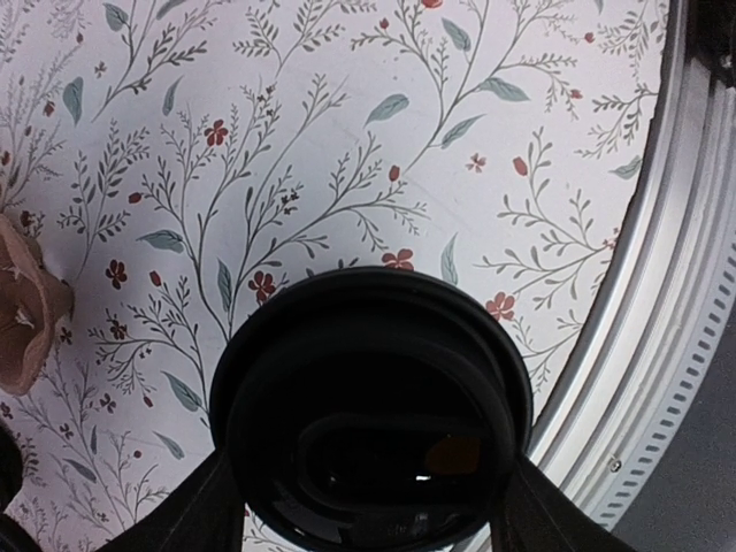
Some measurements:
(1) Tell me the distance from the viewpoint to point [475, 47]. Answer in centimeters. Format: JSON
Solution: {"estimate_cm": 18.9}
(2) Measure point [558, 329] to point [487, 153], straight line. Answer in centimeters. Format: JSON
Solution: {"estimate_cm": 11.0}
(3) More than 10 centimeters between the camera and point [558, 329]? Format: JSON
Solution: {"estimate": true}
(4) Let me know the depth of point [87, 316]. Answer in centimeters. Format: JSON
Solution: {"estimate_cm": 21.1}
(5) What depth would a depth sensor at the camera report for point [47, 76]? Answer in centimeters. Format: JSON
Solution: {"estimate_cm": 18.7}
